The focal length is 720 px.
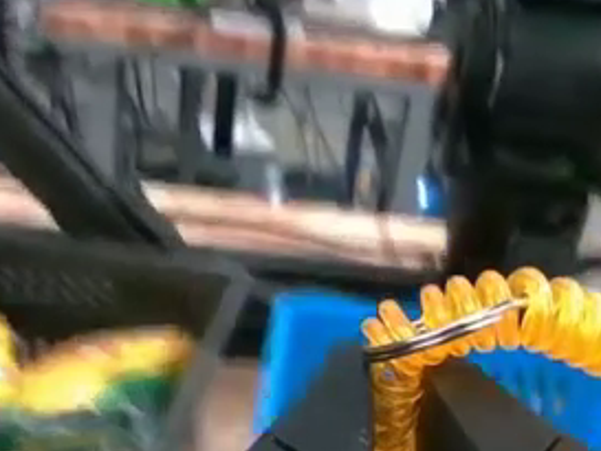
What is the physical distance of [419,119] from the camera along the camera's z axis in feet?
4.186

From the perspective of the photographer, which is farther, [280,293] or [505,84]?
[280,293]

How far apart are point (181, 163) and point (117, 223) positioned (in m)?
2.219

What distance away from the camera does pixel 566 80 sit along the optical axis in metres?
0.241

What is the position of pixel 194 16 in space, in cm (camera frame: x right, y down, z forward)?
(-18.2, -36.3, 129.0)

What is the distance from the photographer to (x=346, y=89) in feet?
4.144

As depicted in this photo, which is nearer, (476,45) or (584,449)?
(584,449)

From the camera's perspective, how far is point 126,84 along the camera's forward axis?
128.1cm

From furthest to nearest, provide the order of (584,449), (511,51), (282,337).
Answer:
(511,51) > (282,337) > (584,449)

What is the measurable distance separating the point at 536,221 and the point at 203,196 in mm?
240

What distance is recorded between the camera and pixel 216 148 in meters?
2.635

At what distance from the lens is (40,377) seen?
0.553 feet

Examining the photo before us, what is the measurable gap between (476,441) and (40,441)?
10.7 centimetres

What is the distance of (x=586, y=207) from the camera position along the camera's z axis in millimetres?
273

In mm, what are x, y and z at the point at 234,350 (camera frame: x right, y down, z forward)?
(-26, 50, 289)

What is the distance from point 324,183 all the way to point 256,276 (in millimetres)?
2089

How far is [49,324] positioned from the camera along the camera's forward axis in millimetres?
254
